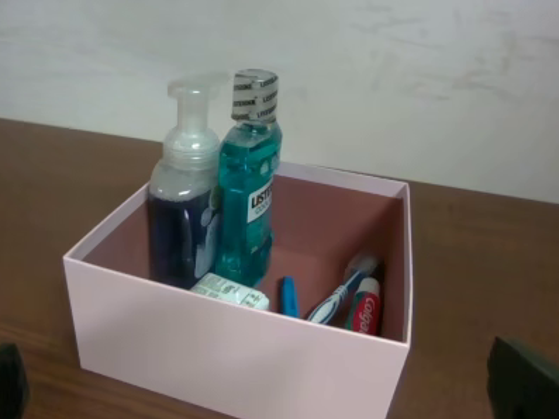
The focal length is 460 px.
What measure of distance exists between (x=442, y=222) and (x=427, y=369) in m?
0.229

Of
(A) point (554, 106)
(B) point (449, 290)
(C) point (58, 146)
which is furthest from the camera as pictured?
(C) point (58, 146)

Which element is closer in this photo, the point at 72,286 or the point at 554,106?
the point at 72,286

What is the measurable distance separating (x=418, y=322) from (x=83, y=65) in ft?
1.790

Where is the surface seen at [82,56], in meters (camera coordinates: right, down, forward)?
(-0.277, -0.215, 0.617)

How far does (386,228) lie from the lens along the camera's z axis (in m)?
0.402

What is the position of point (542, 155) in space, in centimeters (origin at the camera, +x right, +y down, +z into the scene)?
(32.0, -6.7, 57.9)

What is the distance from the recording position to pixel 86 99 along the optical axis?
2.120 feet

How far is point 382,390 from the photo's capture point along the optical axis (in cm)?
23.7

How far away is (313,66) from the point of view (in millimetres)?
576

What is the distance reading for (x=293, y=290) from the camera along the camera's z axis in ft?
1.226

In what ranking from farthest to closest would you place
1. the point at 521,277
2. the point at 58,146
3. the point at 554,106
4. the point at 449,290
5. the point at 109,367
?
the point at 58,146
the point at 554,106
the point at 521,277
the point at 449,290
the point at 109,367

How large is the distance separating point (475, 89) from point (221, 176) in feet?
1.237

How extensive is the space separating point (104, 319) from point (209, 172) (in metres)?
0.124

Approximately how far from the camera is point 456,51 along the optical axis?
54.0 cm

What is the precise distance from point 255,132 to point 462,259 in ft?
0.875

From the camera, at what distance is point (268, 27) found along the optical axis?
22.15 inches

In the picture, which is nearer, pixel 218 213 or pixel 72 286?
pixel 72 286

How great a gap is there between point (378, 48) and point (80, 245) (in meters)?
0.432

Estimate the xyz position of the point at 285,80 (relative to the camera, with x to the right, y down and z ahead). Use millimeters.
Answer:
(6, -167, 591)

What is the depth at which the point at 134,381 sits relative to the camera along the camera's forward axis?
0.288 meters

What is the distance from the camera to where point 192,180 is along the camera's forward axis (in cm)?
32.3

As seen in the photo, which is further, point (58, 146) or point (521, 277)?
point (58, 146)
